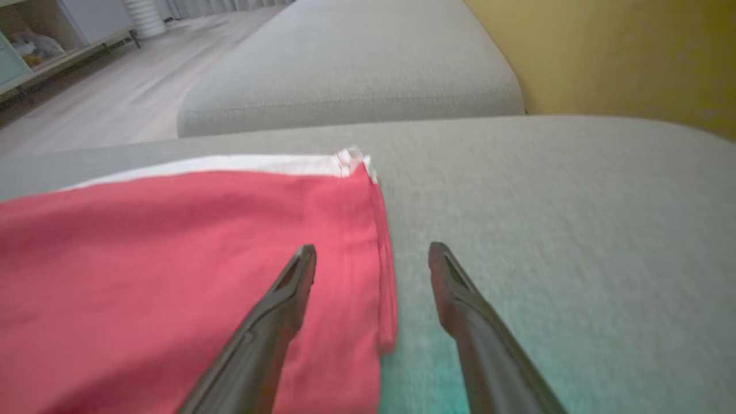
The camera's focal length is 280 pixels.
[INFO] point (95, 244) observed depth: 0.148 m
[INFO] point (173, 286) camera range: 0.133 m
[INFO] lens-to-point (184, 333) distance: 0.114 m
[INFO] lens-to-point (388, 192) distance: 0.180 m
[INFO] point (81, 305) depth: 0.127 m
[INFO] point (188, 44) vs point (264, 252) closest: point (264, 252)
